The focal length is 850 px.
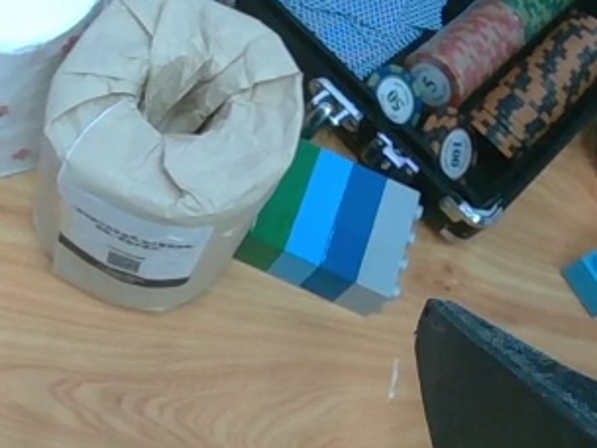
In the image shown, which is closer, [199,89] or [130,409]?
[199,89]

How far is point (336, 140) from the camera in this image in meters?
0.488

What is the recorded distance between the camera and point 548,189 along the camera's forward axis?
52.5 centimetres

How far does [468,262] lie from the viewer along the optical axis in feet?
1.592

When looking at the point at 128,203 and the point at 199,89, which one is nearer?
the point at 128,203

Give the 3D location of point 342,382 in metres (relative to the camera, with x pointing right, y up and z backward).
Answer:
(0.021, -0.079, -0.431)

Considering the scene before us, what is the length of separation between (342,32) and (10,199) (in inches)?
8.21

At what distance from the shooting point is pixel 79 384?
1.267ft

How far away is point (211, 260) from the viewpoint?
364mm

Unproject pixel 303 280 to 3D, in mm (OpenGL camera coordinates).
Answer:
(1, -28, -436)

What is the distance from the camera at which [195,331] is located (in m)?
0.416

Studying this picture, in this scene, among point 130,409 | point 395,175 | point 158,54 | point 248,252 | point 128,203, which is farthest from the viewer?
point 395,175

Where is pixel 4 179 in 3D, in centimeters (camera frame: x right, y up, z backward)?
(-14.8, 2.2, -41.4)

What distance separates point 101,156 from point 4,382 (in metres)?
0.133

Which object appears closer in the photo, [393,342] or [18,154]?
[18,154]

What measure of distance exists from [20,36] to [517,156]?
0.930 feet

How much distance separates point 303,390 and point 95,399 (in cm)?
10.2

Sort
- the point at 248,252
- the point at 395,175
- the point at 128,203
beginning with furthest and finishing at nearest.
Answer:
the point at 395,175
the point at 248,252
the point at 128,203

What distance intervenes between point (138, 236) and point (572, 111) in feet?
0.966

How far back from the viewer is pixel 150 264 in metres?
0.352

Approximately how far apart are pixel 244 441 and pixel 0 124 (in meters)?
0.185

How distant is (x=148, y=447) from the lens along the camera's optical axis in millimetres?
386

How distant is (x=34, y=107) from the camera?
0.363 m
